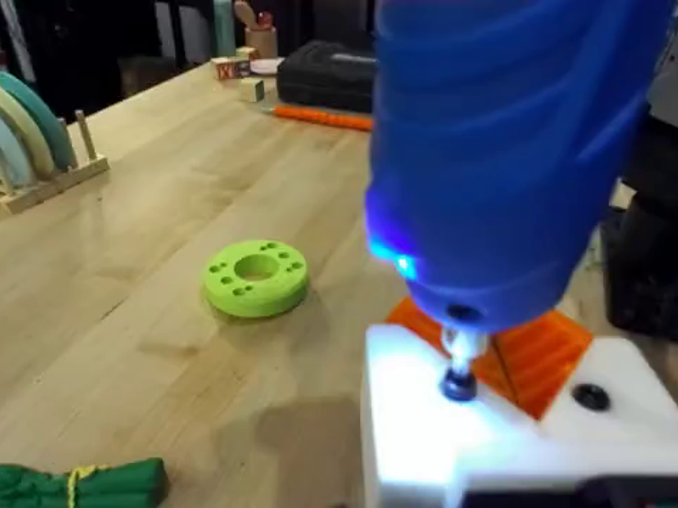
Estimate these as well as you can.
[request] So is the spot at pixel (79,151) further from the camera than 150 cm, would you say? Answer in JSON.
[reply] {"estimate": false}
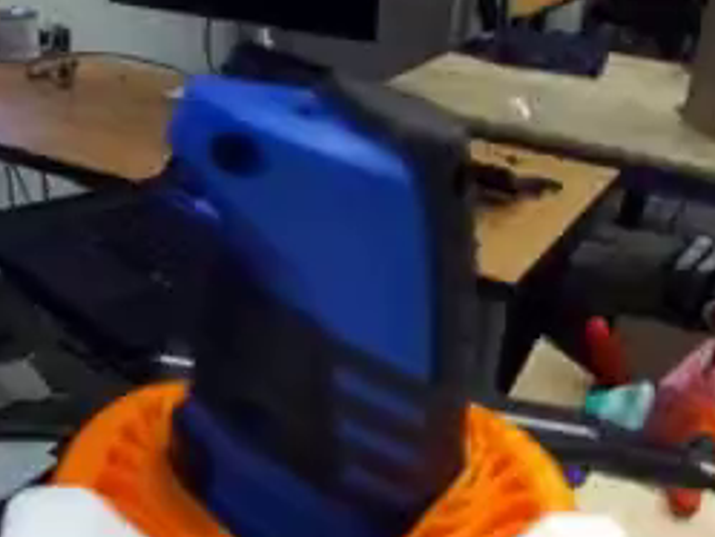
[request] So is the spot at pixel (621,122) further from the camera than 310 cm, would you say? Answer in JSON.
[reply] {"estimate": false}
